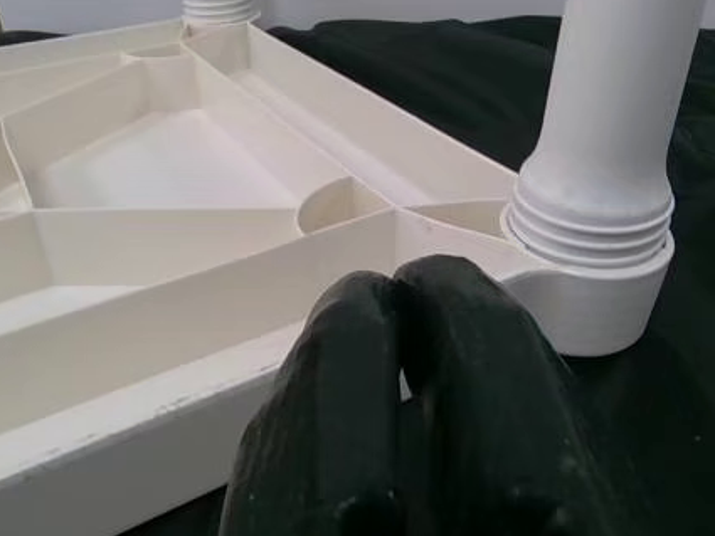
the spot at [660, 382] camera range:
19.0 cm
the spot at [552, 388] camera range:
6.7 cm
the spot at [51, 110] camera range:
29.5 cm
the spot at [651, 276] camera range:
19.0 cm
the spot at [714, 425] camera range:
17.8 cm
